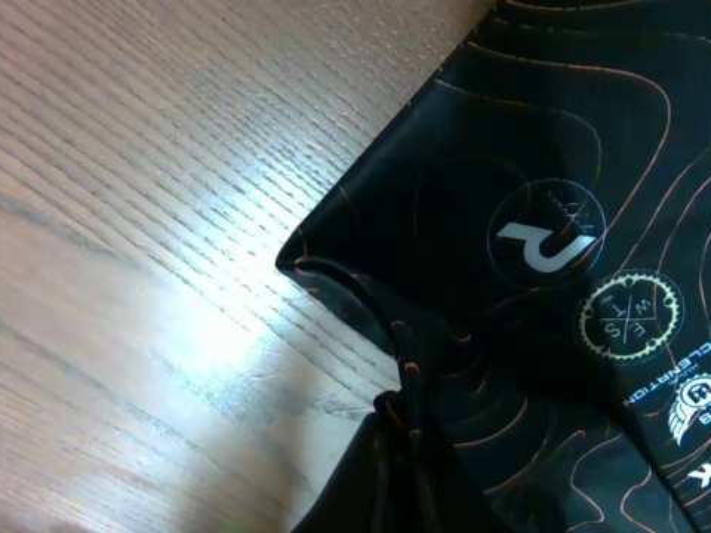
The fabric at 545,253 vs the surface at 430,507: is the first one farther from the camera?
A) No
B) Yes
B

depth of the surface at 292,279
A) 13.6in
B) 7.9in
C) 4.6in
B

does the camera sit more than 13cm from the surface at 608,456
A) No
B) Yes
B

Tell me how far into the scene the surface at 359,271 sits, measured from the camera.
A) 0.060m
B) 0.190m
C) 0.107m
B

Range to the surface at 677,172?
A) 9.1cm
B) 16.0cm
B

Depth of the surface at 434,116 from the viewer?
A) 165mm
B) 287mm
A

